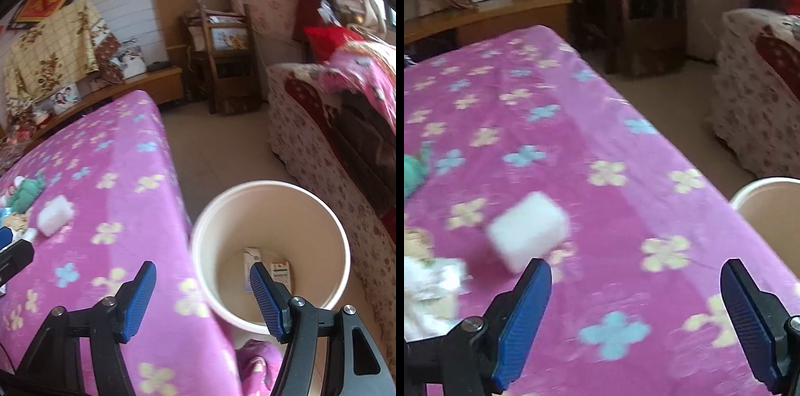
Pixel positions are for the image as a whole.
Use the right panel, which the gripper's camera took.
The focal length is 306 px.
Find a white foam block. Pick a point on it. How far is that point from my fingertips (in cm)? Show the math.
Where the fingertips would meet: at (632, 265), depth ≈ 13.1 cm
White foam block: at (528, 230), depth ≈ 21.9 cm
Ahead = object depth - fingertip depth = 21.9 - 13.1 = 8.8 cm
Right of the fingertips ≈ -7.9 cm
Down from the fingertips ≈ -0.1 cm
Distance = √(ahead² + right² + down²) = √(8.8² + (-7.9)² + (-0.1)²) = 11.8 cm
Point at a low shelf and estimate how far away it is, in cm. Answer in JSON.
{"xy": [455, 18], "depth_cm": 102.8}
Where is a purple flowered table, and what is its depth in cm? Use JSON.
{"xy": [585, 152], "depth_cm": 33.4}
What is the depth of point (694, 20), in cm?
145.3
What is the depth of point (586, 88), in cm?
44.3
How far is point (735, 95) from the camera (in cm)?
91.4
